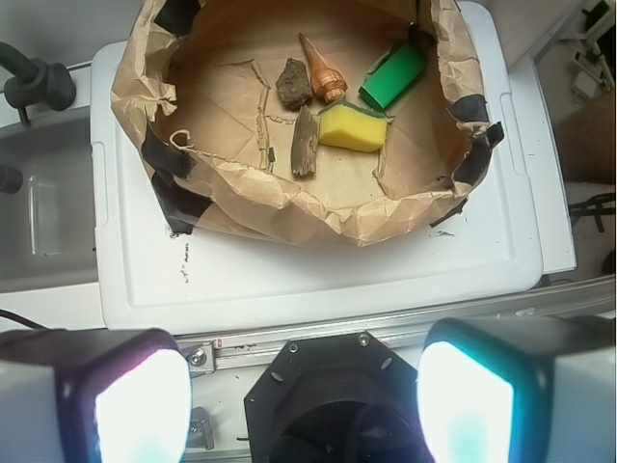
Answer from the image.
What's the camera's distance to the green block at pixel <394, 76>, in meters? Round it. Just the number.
0.28
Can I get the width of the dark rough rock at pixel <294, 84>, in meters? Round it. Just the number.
0.03
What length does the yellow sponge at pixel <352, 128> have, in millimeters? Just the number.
60
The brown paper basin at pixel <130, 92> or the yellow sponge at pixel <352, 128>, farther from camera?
yellow sponge
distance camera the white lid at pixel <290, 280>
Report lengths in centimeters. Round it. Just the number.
28
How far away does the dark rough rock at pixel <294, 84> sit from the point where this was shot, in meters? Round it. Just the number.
0.29
